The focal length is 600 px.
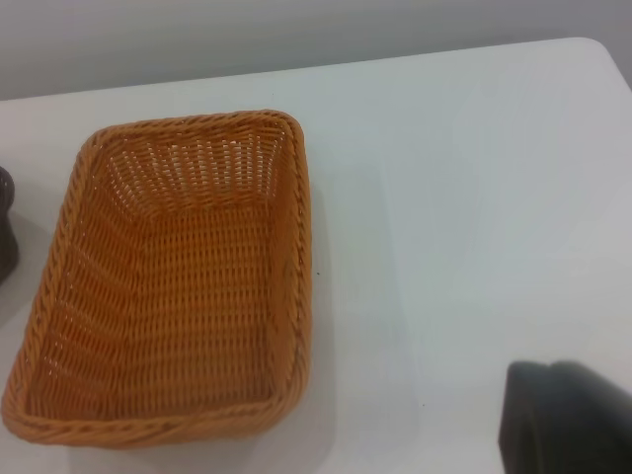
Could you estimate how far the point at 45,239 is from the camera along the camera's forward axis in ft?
1.978

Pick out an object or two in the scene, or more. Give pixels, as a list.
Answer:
- brown basket (178, 286)
